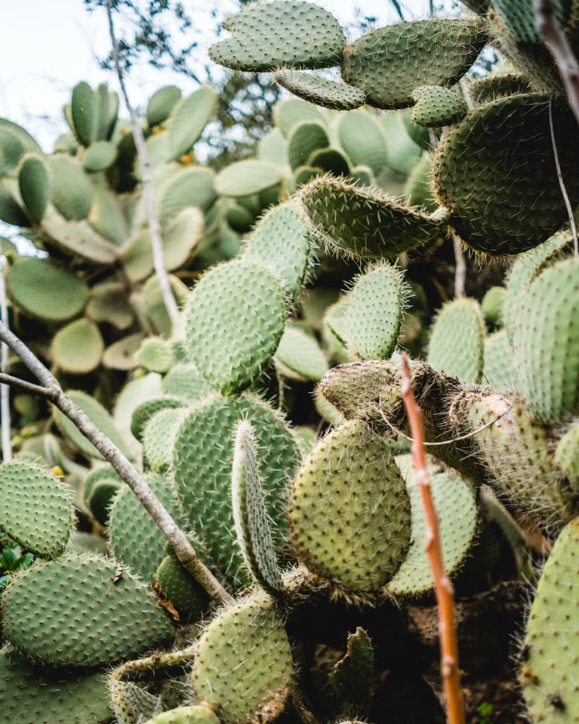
the green cactus pad at column 216, row 468 estimated length	0.9 feet
the green cactus pad at column 216, row 468 width, estimated	0.6 feet
